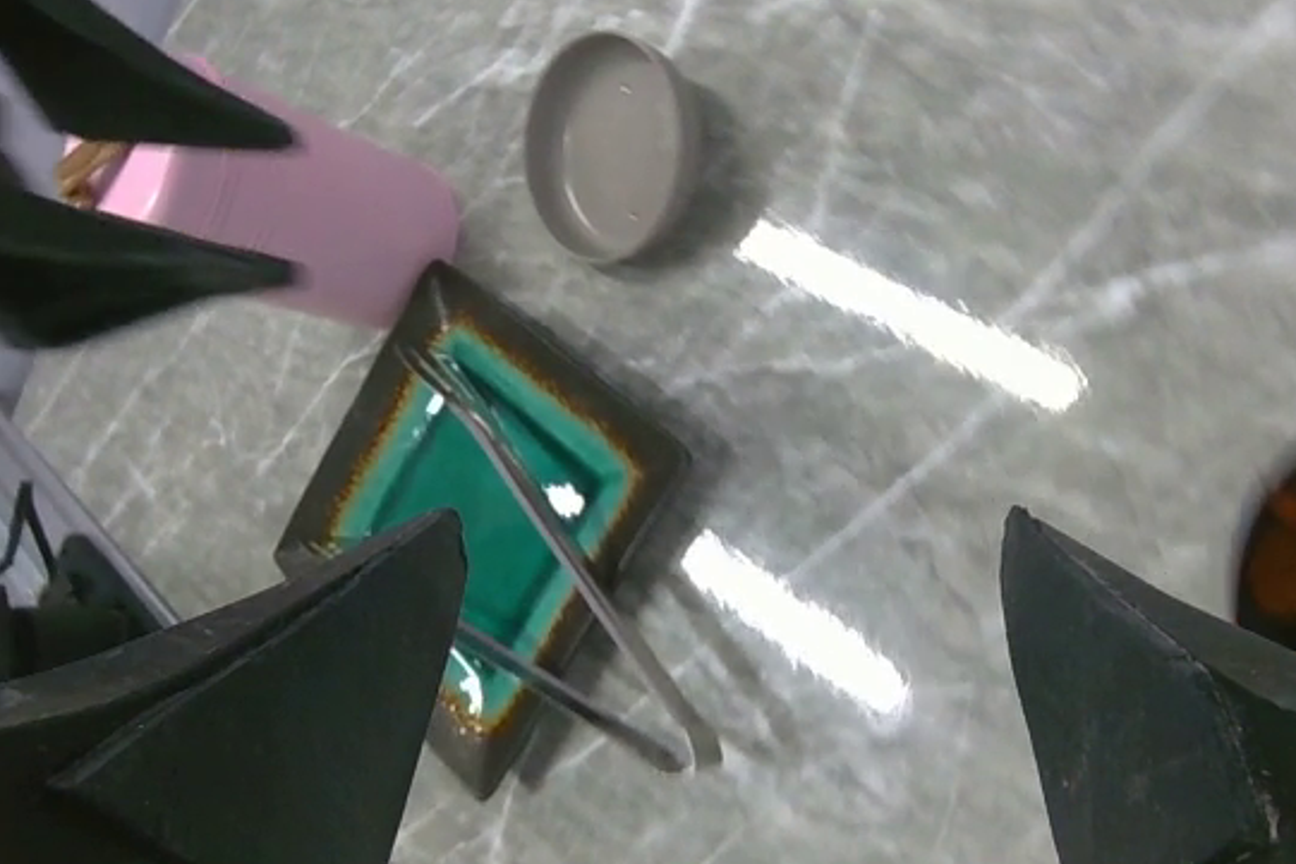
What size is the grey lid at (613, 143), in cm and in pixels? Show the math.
Actual span ~ 11.0 cm
Edge pixels: (613, 34), (613, 259)
Apparent span = 259 - 34 = 225 px
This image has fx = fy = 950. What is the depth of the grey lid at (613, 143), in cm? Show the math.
Depth = focal length * actual span / apparent span = 950 * 11.0 / 225 = 46.4 cm
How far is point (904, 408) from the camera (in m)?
0.410
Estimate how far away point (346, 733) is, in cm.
10.9
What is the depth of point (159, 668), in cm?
8.4
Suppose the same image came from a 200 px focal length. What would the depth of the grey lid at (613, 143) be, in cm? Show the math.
Depth = focal length * actual span / apparent span = 200 * 11.0 / 225 = 9.8 cm
